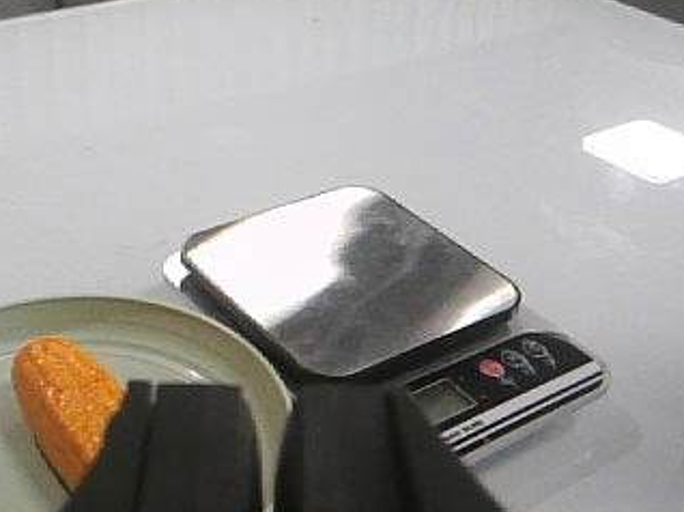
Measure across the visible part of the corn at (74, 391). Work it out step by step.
True span ≈ 4.0 cm
Edge pixels: (33, 433), (102, 364)
Apparent span = √((102 − 33)² + (433 − 364)²) = 98 px
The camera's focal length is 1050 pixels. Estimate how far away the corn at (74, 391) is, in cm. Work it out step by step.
Depth = focal length × true span / apparent span = 1050 × 4.0 / 98 = 42.9 cm
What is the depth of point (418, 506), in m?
0.087
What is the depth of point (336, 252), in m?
0.563
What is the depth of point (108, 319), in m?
0.533
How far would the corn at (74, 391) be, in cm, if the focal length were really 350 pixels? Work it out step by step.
Depth = focal length × true span / apparent span = 350 × 4.0 / 98 = 14.3 cm
